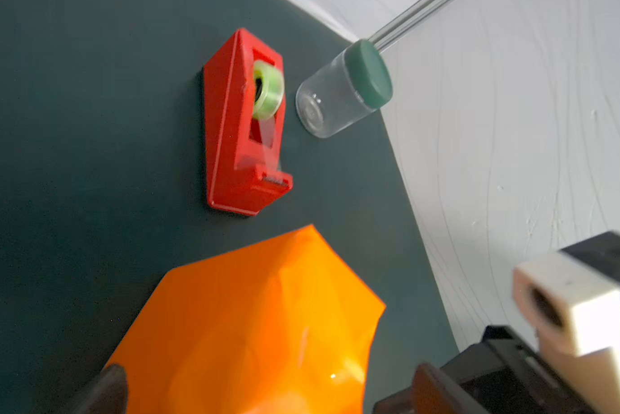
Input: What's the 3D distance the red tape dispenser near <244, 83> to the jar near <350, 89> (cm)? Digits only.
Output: 16.6
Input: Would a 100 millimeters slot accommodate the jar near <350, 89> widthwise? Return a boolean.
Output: True
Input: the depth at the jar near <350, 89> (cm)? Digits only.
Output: 37.5
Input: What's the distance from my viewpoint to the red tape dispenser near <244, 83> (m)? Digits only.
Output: 0.268
